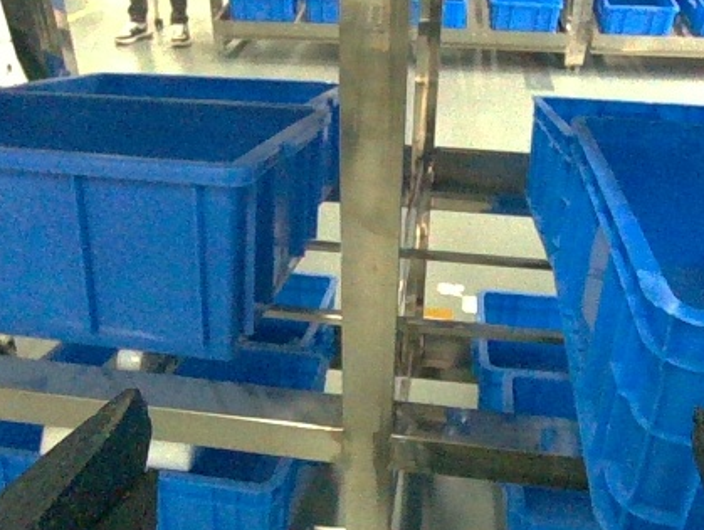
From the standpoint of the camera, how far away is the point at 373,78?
0.374m

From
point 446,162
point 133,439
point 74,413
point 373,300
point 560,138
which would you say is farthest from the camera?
point 446,162

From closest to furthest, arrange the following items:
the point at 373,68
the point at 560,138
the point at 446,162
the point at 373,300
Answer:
the point at 373,68 < the point at 373,300 < the point at 560,138 < the point at 446,162

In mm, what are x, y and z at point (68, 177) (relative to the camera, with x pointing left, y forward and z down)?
(224, 539, -69)

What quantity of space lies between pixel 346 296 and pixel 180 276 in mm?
173

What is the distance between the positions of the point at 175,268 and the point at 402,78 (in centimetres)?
27.2

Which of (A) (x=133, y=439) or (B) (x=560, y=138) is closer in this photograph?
(A) (x=133, y=439)

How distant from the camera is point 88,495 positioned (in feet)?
0.283

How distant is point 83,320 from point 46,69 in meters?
0.740

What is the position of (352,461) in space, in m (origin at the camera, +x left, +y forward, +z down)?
(0.000, 0.540, 0.155)

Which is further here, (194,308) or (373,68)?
(194,308)

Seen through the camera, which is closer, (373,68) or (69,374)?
(373,68)

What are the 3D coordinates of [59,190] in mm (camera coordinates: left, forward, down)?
(233, 546, -59)

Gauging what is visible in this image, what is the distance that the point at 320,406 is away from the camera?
0.549 meters

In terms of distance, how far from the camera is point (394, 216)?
0.418 metres

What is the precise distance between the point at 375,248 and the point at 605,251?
6.53 inches

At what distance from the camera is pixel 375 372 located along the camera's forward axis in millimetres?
487

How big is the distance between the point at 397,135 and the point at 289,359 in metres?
0.702

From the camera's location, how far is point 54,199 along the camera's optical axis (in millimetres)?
550

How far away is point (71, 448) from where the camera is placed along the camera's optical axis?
0.286 feet

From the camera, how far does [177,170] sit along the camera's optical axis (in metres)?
0.513

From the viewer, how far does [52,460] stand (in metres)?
0.086

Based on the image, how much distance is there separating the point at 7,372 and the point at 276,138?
0.308 metres
